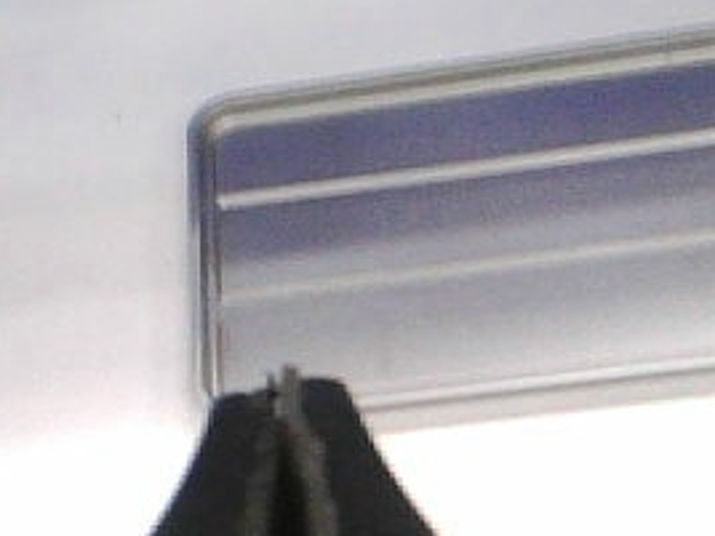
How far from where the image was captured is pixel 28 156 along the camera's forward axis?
0.506m

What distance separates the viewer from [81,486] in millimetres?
423

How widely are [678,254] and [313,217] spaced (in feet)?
0.409

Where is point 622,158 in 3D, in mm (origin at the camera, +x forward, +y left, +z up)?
(473, -94, 39)

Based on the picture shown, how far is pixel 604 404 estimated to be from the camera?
42.2cm

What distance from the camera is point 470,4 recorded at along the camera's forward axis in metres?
0.531

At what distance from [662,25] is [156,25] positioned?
8.07 inches

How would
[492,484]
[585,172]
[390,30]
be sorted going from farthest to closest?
1. [390,30]
2. [585,172]
3. [492,484]

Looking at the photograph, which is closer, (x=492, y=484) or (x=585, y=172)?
(x=492, y=484)

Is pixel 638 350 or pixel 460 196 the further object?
pixel 460 196

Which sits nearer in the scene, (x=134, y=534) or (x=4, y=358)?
(x=134, y=534)

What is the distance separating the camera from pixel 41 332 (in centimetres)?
45.8

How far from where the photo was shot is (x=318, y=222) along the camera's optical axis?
470 mm

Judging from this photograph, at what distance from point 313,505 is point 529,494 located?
32.3 cm

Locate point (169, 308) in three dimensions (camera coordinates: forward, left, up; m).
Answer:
(0.459, 0.066, -0.014)

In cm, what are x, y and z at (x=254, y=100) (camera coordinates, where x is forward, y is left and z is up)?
(50.2, 3.9, 6.5)

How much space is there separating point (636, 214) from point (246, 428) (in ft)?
1.216

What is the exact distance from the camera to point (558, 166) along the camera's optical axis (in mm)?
474

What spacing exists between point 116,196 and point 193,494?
0.406 m

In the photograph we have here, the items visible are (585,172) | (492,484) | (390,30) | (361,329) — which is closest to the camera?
(492,484)

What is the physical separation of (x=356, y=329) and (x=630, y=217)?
0.102 meters

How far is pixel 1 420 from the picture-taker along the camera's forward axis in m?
0.440

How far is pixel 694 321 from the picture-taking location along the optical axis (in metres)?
0.433
